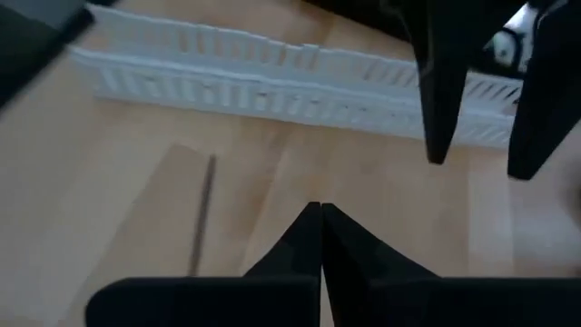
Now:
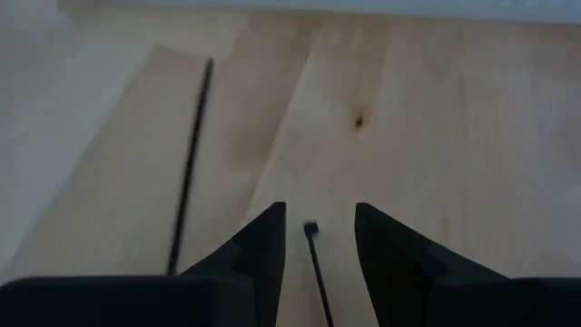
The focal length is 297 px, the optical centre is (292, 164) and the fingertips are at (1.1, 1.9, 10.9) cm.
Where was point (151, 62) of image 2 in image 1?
[169, 154]
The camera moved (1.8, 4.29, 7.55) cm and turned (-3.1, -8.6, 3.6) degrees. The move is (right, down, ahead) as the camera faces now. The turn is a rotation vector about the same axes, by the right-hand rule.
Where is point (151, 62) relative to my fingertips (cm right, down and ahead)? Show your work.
Same point in image 1: (169, 154)
Lens distortion: small
With the camera's turn undone = (169, 154) rotated by (3.1, 8.6, -3.6) degrees = (217, 145)
Shift in y = 145 - 62 = 83 px
Pixels from centre = 145 - 164 = -19 px
Depth = (focal length · move down - pixels from centre · move ahead) / shift = (297 · 4.29 - (-19) · 7.55) / 83 = (1274.13 - (-143.45)) / 83 = 1417.58 / 83 = 17.1 cm
Right of the camera ≈ -8.2 cm
Down from the camera ≈ -6.0 cm
From the fingertips = (right, down, depth) - fingertips = (-8.2, -6.0, 17.1) - (1.1, 1.9, 10.9) = (-9.3, -7.9, 6.2) cm
Between the fingers? no
